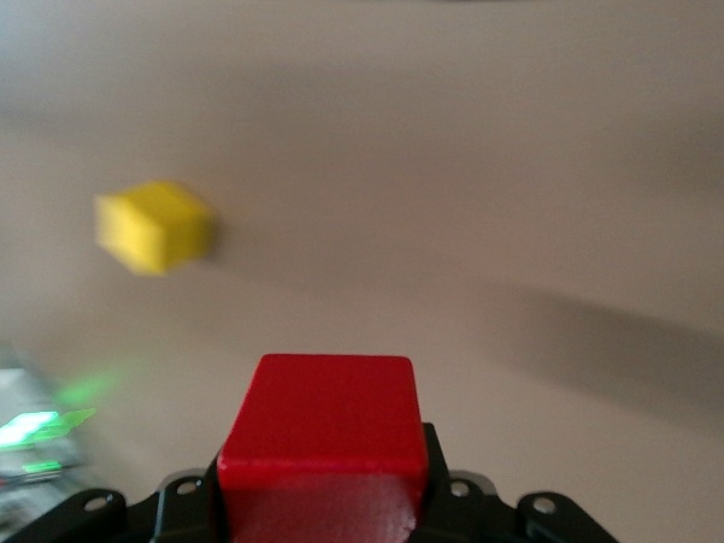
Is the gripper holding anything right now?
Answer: Yes, it is holding a red block.
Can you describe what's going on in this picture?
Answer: A black gripper at the bottom of the view holds a red block above a plain beige-grey surface. A blurry yellow block sits on the surface toward the upper left. At the lower left edge there is a blurred device with a bright green light.
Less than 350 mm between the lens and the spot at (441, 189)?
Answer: Yes.
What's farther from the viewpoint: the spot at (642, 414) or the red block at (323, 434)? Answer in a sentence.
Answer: Of the spot at (642, 414) and the red block at (323, 434), the more distant from the viewpoint is the spot at (642, 414).
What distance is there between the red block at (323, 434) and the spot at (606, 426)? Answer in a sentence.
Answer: The distance from the red block at (323, 434) to the spot at (606, 426) is 214 mm.
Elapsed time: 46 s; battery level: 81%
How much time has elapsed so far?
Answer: The elapsed time is 46 seconds.
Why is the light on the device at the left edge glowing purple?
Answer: It's not purple; it's glowing green.
